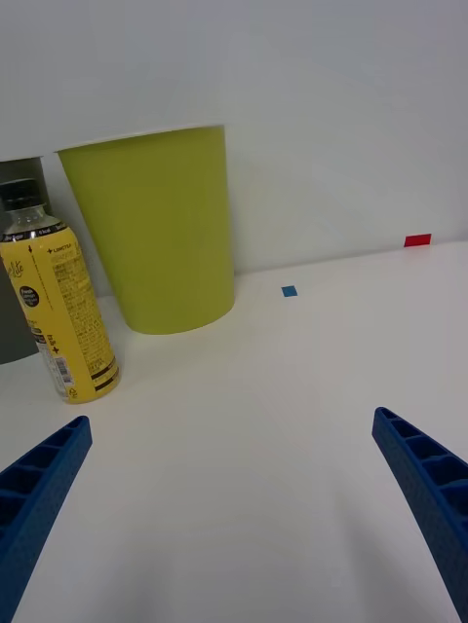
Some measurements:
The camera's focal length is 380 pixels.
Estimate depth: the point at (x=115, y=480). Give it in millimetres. 278 mm.
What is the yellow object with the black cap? A drink bottle
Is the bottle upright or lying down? The bottle is standing upright.
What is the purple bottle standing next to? The bottle is yellow; it's next to a bin.
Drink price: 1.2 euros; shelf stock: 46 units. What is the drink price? The drink price is 1.2 euros.
